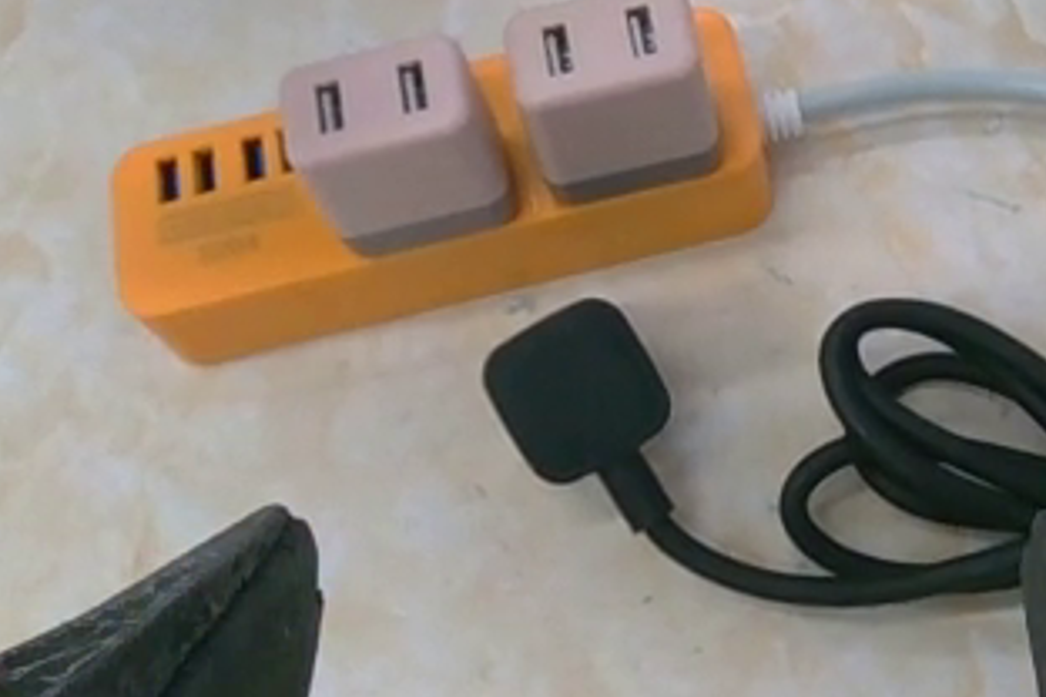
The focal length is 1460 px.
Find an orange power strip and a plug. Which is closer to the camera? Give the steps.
Orange power strip: at (239, 276), depth: about 34.3 cm
Plug: at (397, 159), depth: about 30.4 cm
Depths: 30.4 < 34.3
Answer: plug
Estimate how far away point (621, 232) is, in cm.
35.4
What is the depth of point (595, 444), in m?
0.32
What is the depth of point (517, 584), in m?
0.34
